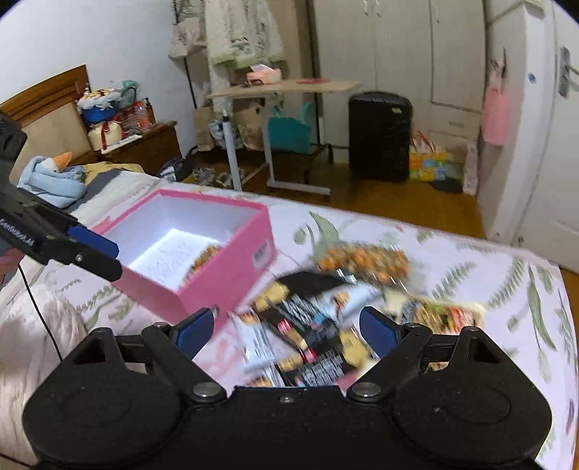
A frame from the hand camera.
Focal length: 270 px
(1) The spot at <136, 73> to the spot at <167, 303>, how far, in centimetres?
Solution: 174.9cm
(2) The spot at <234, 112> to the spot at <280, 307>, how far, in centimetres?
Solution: 152.0cm
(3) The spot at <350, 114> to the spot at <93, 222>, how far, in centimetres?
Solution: 137.4cm
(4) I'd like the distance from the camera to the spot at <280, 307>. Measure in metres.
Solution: 0.353m
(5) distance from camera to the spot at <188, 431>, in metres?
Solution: 0.043m
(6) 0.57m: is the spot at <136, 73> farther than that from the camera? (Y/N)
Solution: Y
